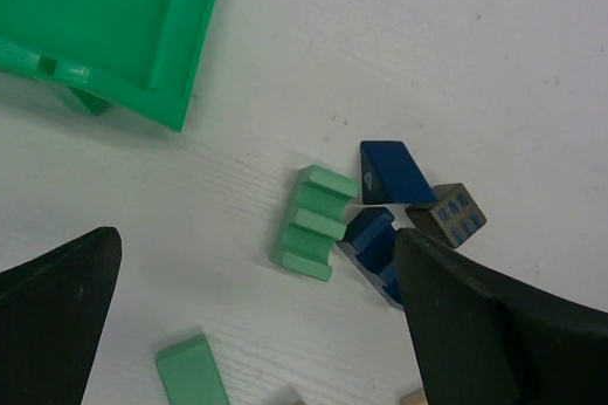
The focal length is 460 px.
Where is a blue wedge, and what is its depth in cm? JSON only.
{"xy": [396, 171], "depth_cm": 27.1}
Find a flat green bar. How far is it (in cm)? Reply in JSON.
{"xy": [199, 395], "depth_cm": 24.8}
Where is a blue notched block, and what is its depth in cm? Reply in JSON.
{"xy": [375, 251], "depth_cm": 26.9}
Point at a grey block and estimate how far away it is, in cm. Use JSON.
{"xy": [449, 214], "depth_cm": 27.0}
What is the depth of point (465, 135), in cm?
30.9
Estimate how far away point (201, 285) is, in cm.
26.6
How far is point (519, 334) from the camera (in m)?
0.073
